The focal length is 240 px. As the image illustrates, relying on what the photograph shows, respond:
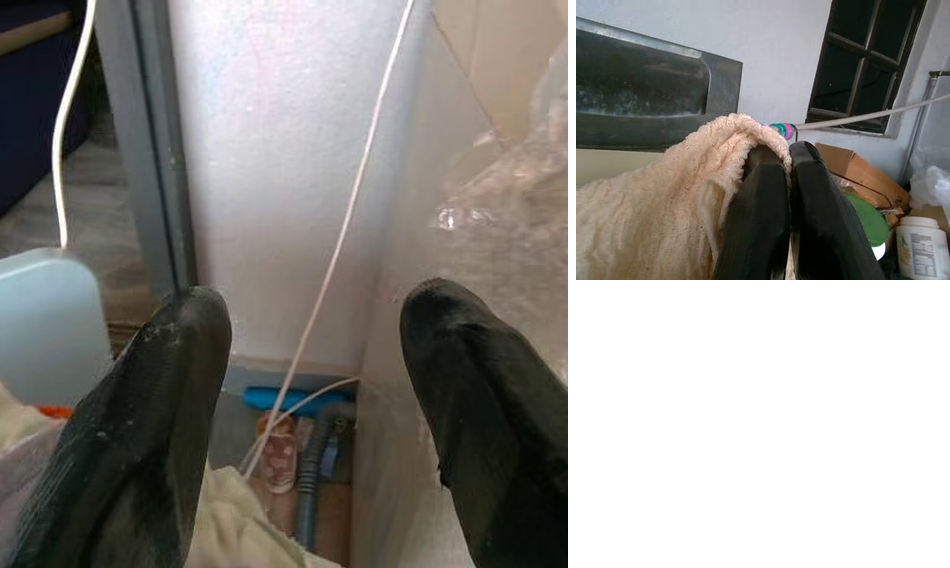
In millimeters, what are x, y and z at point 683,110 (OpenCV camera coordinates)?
(-154, -51, 455)

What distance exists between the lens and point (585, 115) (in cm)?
36.9

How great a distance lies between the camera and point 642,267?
82 millimetres

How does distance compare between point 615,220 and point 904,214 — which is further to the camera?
point 904,214

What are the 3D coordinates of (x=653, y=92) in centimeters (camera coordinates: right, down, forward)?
(-19.6, -8.0, 42.1)

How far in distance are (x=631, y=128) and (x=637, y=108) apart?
35mm

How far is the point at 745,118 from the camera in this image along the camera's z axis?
0.09 meters

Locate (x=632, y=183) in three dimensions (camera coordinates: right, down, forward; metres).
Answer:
(-0.055, 0.020, 0.100)

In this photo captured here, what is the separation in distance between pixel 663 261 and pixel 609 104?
1.273 ft

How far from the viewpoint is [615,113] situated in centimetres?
39.1

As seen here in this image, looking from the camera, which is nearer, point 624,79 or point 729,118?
point 729,118

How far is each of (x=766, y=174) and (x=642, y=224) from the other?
55mm

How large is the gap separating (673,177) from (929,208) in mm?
1068

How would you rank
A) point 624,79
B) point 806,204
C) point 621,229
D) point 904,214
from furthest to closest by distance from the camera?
point 904,214 > point 624,79 > point 621,229 > point 806,204

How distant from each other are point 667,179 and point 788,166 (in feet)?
0.17

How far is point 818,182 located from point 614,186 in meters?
0.09

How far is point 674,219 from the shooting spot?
0.278 ft

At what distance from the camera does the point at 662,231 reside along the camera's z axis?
0.275 feet

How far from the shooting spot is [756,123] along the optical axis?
0.297 feet

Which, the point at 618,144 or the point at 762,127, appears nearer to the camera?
the point at 762,127

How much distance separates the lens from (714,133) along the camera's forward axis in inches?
3.80

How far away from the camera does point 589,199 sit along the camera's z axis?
3.78 inches

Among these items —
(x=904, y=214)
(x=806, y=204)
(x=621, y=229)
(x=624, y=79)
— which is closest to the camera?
(x=806, y=204)
